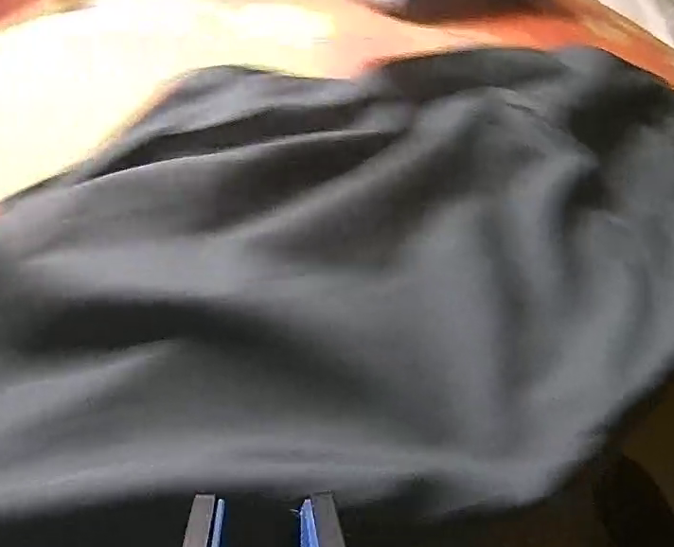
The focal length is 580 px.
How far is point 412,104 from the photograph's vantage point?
321 mm

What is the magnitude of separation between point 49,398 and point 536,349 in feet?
0.611

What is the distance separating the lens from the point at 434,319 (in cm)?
22.6

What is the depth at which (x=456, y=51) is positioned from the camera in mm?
349

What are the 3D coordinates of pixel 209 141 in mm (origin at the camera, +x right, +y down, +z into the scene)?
(-61, -66, 276)

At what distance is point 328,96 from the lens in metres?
0.307

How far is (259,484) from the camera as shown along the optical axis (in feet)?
0.542

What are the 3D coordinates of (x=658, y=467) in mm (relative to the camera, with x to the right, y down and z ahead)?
(399, 216, 603)

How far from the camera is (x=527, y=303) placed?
0.795 ft

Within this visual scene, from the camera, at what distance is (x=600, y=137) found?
0.336 m

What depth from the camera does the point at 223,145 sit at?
27.7 cm

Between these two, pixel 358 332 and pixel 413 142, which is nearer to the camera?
pixel 358 332

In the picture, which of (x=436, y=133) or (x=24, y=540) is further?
(x=436, y=133)

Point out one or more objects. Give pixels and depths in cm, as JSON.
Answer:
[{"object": "black pants", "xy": [238, 309], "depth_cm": 21.1}, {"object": "orange flowered bed", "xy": [46, 45], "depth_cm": 38.2}]

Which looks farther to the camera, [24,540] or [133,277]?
[133,277]

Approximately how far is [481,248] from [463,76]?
0.459ft

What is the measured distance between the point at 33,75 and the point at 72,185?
0.575ft

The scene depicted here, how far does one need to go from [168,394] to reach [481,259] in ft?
0.478
